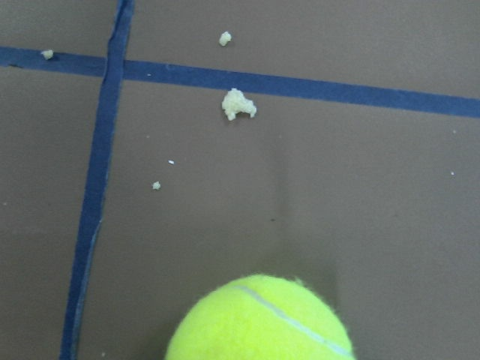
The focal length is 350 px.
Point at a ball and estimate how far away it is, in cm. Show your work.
Position in the image: (260, 316)
Edges: (185, 317), (337, 317)
Size in the image = 337 − 185 = 152 px
True size ≈ 6.1 cm
Distance from the camera = focal length × true size ÷ size in the image = 350 × 6.1 ÷ 152 = 14.0 cm
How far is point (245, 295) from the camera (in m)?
0.136
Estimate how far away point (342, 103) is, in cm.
17.4
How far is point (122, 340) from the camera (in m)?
0.161
